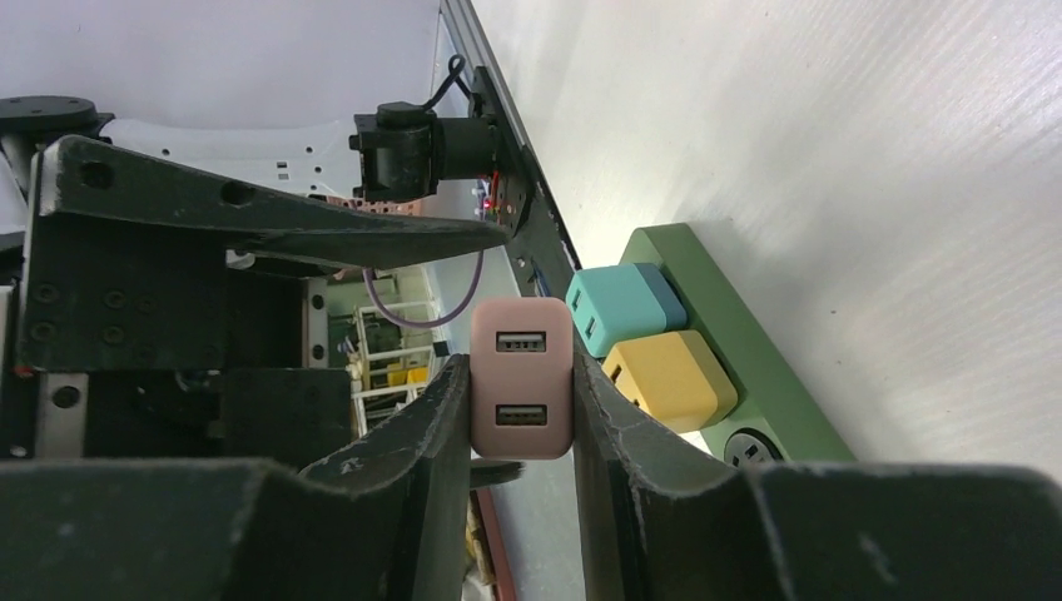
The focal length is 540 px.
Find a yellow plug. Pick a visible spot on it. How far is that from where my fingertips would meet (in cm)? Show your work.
Where the fingertips would meet: at (522, 363), depth ≈ 15.0 cm
Yellow plug: at (665, 372), depth ≈ 22.9 cm
Ahead = object depth - fingertip depth = 22.9 - 15.0 = 7.9 cm
Right of the fingertips ≈ 6.0 cm
Down from the fingertips ≈ 1.3 cm
Total distance = sqrt(ahead^2 + right^2 + down^2) = sqrt(7.9^2 + 6.0^2 + 1.3^2) = 10.0 cm
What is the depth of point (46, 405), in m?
0.142
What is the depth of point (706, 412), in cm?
22.5
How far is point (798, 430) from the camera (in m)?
0.218
